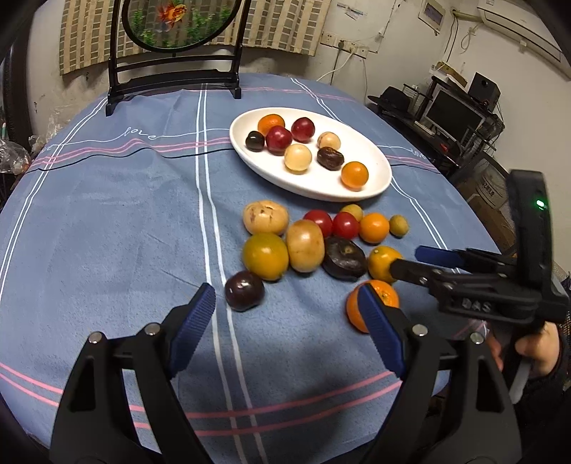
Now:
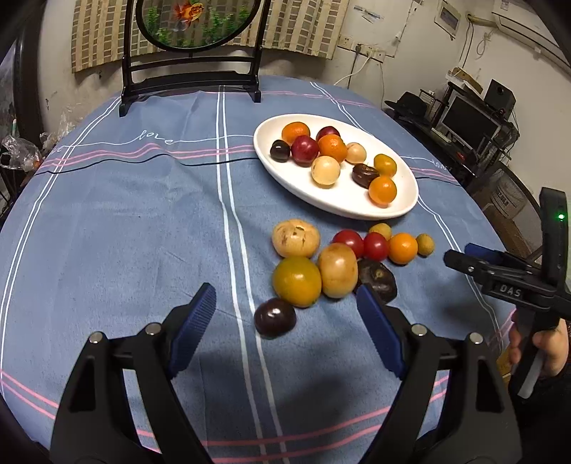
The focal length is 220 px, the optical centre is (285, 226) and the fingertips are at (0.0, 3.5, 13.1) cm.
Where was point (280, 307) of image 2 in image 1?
[248, 279]
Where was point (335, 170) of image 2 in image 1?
[307, 157]
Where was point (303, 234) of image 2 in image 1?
[271, 212]
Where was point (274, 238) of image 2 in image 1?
[244, 217]
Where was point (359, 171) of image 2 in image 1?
[332, 158]
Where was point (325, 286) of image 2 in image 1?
[292, 260]
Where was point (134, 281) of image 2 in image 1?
[116, 261]
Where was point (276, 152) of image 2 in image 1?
[251, 143]
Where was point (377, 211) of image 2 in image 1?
[348, 193]
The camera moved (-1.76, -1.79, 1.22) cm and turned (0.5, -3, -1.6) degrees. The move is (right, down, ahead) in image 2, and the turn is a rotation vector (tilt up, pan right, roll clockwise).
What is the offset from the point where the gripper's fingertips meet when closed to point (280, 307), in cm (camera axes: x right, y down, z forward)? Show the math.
Same point in image 1: (248, 279)
Lens distortion: too large to triangulate
Depth by eye ≈ 15.0 cm
Right of the camera ≈ -0.3 cm
Down from the camera ≈ 5.7 cm
Offset = (right, down, depth) - fingertips = (-0.3, 5.7, 15.0) - (0.0, 3.5, 13.1) = (-0.3, 2.2, 1.9) cm
Would the fingertips close on that exact spot? no
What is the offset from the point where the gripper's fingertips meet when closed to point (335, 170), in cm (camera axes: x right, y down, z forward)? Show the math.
Same point in image 1: (307, 157)
Lens distortion: too large to triangulate
Depth by eye ≈ 26.2 cm
Right of the camera ≈ 6.3 cm
Down from the camera ≈ -7.0 cm
Offset = (right, down, depth) - fingertips = (6.3, -7.0, 26.2) - (0.0, 3.5, 13.1) = (6.3, -10.5, 13.1) cm
Would the fingertips close on that exact spot? no
